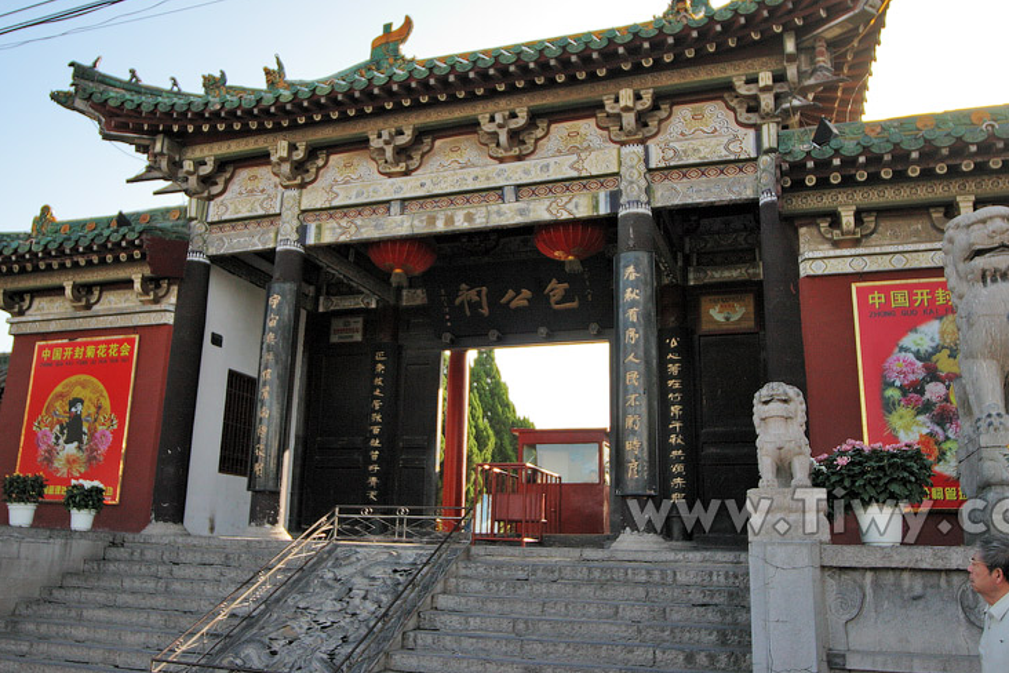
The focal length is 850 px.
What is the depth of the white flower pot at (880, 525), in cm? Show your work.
Opposite edges: (852, 508), (903, 508)
Actual span ≈ 31.5 cm
Apparent span = 903 - 852 = 51 px
Depth = focal length × actual span / apparent span = 850 × 31.5 / 51 = 525.0 cm
